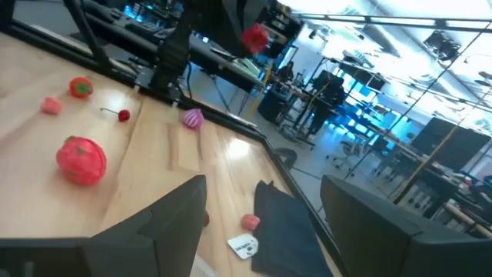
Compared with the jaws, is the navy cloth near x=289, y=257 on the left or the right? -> right
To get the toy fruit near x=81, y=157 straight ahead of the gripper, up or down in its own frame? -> down
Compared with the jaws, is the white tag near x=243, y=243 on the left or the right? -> left
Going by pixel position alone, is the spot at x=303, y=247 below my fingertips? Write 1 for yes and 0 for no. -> 1
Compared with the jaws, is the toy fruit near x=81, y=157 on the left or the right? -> left
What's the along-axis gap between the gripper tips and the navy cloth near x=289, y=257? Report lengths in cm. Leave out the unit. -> 19.1
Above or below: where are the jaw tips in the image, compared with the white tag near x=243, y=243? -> above
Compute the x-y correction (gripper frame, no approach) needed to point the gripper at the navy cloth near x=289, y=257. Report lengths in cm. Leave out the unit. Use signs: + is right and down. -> [5.7, 24.0]
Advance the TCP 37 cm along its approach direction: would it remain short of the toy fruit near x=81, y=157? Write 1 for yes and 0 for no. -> 0
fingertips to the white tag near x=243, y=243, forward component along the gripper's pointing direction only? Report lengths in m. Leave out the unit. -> 0.191
